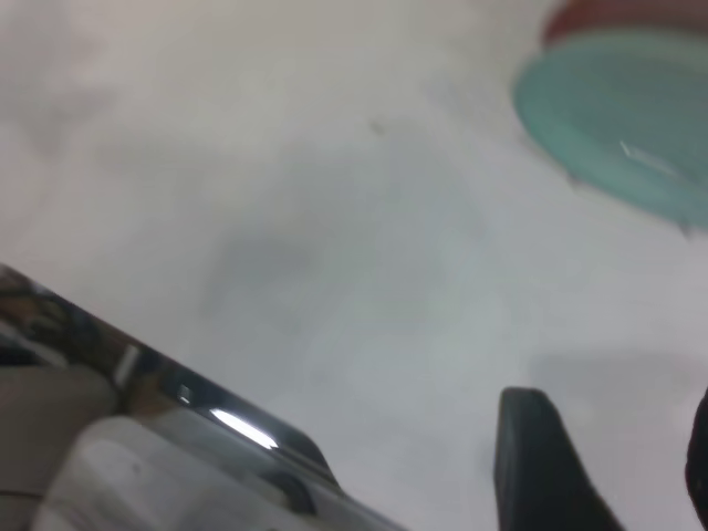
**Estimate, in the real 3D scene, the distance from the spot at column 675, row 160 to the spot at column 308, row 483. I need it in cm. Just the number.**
35.5

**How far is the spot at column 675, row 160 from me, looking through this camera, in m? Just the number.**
0.479

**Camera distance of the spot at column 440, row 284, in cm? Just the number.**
51.1

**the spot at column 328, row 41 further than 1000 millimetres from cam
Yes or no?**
No.

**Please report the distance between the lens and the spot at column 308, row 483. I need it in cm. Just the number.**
51.1

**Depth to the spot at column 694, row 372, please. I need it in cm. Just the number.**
46.4

